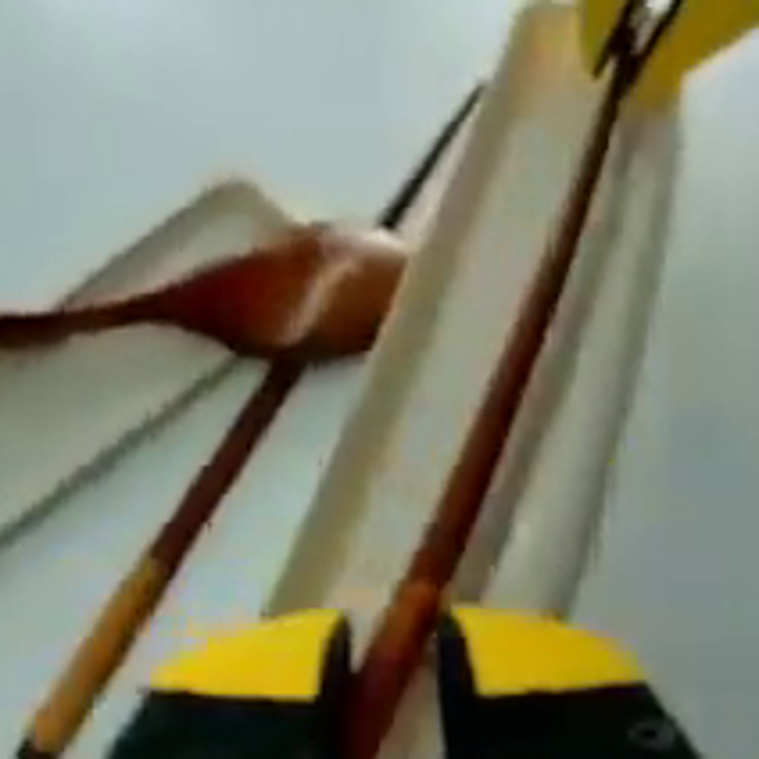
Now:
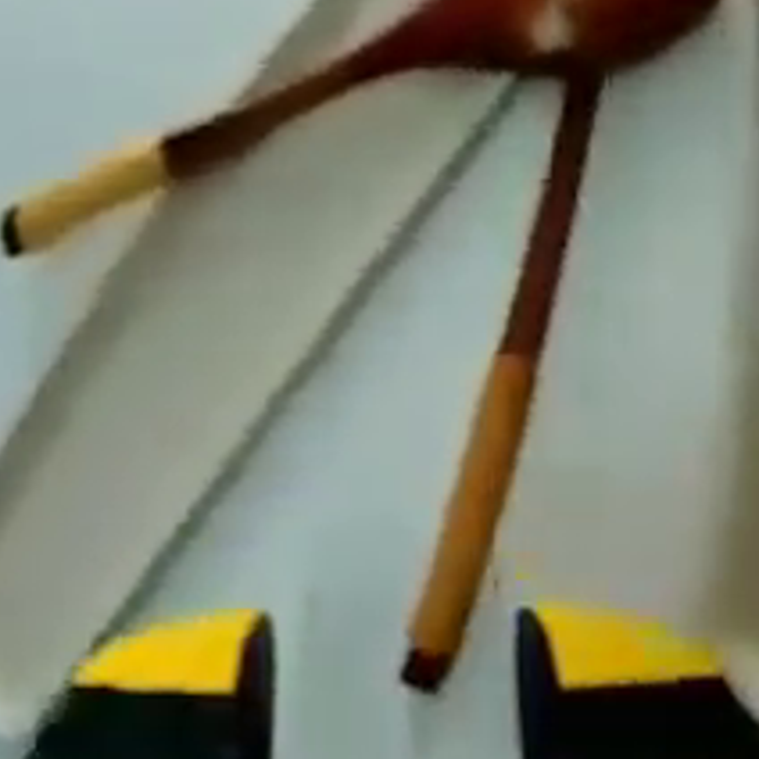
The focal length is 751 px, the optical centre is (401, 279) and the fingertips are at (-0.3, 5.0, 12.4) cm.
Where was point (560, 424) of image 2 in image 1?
[171, 621]
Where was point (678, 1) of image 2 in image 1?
[379, 324]
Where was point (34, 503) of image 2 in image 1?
out of view
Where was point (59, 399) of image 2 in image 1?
out of view
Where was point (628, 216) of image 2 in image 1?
[268, 481]
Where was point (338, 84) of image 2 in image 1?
[121, 318]
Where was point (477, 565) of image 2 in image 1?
[89, 700]
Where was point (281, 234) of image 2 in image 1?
[48, 415]
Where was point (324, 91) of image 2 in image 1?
[110, 320]
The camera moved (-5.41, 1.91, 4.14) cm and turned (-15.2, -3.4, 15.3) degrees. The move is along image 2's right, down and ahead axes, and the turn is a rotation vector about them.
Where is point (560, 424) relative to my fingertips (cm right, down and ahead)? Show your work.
Match in image 1: (171, 621)
Lens distortion: too large to triangulate
Depth ≈ 13.0 cm
Right of the camera = (x − centre x) × depth ÷ focal length = (560 − 401) × 13.0 ÷ 751 = 2.8 cm
Down from the camera = (y − centre y) × depth ÷ focal length = (424 − 279) × 13.0 ÷ 751 = 2.5 cm
Offset = (right, down, depth) − fingertips = (2.8, 2.5, 13.0) − (-0.3, 5.0, 12.4) = (3.1, -2.5, 0.6) cm
Would the fingertips close on that exact spot? no
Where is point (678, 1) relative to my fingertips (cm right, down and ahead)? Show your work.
Match in image 1: (379, 324)
Lens distortion: too large to triangulate
Depth ≈ 13.6 cm
Right of the camera ≈ 5.6 cm
Down from the camera ≈ -5.6 cm
Offset = (right, down, depth) − fingertips = (5.6, -5.6, 13.6) − (-0.3, 5.0, 12.4) = (5.9, -10.6, 1.2) cm
Would the fingertips close on that exact spot? no
